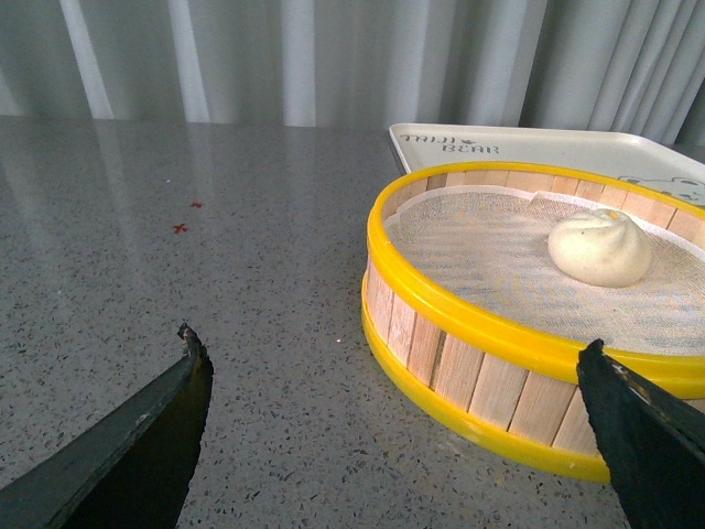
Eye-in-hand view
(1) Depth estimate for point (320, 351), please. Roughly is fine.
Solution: The depth is 0.25 m.
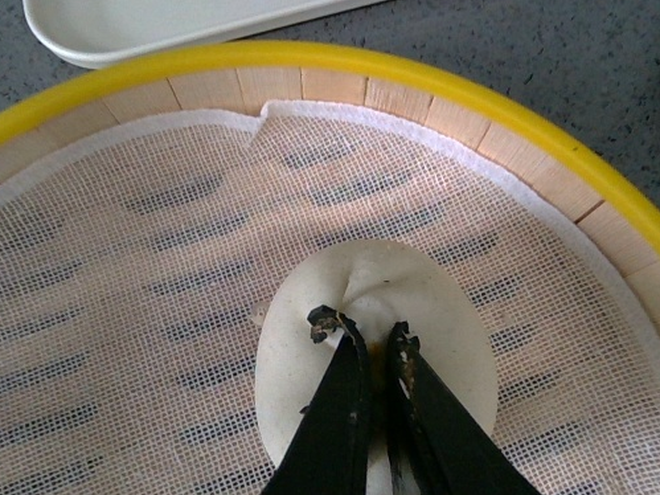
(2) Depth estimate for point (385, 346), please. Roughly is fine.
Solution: The depth is 0.09 m.
